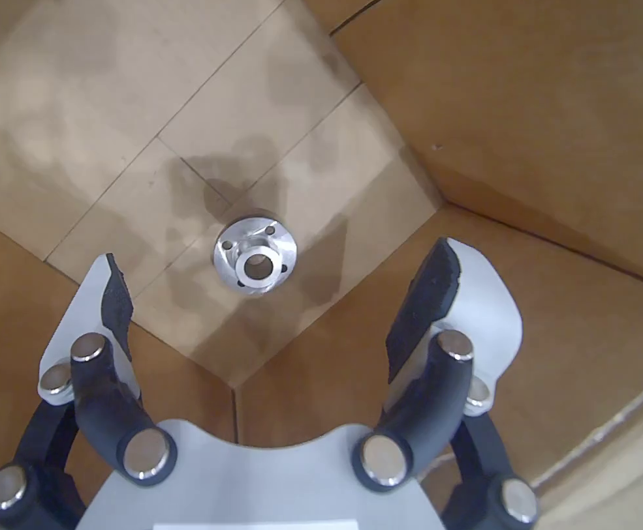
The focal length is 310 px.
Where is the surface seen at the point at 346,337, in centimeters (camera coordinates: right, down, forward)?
(1.4, 4.9, 21.9)

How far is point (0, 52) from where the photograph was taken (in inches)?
4.64

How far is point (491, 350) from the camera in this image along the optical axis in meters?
0.089

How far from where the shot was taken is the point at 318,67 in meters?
0.171

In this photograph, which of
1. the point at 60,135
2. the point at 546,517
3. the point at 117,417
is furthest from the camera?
the point at 60,135

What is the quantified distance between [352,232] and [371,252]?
0.077ft

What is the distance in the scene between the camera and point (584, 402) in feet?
0.417

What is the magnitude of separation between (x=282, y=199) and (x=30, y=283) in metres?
0.154

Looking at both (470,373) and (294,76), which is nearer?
(470,373)

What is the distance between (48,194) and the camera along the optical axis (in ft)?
0.506

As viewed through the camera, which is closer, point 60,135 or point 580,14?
point 580,14

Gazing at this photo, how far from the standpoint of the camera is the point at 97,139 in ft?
0.496

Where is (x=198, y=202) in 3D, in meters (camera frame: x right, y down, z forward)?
(-0.077, -0.038, 0.183)

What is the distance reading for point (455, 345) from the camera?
0.269 feet

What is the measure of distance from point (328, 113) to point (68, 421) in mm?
186

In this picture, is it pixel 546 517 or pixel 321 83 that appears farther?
pixel 321 83

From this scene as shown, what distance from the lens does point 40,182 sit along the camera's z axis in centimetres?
15.0

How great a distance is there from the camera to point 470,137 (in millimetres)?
161

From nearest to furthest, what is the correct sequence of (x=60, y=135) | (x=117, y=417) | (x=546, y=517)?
(x=117, y=417) < (x=546, y=517) < (x=60, y=135)

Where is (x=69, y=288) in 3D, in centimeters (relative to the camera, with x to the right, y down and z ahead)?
(-15.9, 1.6, 17.3)

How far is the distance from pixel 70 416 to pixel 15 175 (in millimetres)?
157

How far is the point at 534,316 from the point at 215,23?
8.42 inches

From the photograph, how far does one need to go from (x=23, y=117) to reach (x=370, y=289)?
0.774 ft
